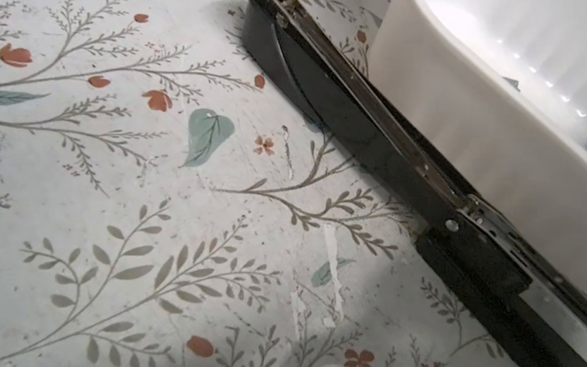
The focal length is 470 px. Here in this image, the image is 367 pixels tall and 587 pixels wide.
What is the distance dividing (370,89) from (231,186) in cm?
8.0

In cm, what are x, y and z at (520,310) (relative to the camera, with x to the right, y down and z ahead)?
(10.4, 5.4, 20.5)

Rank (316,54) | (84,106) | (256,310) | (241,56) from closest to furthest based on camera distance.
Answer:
(256,310) < (84,106) < (316,54) < (241,56)

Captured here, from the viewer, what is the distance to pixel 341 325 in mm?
191

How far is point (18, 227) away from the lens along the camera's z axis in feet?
0.565

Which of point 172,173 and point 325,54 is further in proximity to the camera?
point 325,54

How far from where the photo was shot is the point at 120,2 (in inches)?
9.56

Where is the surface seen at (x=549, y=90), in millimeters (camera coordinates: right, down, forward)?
(184, -62, 332)

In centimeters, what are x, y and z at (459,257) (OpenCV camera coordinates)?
(7.8, 3.3, 21.5)

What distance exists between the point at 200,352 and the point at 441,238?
119mm

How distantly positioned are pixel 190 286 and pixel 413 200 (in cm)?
10.7

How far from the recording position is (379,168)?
22.7 centimetres

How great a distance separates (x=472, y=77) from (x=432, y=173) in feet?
0.142

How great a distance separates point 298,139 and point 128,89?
3.10 inches

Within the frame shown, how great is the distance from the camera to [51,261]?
0.556 feet

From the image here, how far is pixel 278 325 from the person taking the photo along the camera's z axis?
0.183 metres

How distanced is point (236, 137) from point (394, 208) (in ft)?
0.272

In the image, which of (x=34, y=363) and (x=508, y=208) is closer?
(x=34, y=363)

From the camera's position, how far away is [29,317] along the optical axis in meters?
0.158

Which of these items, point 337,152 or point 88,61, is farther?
point 337,152

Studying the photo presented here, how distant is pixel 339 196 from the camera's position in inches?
8.90

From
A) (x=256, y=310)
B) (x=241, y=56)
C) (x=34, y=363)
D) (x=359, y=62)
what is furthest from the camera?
(x=359, y=62)

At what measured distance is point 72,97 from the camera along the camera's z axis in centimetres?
20.7
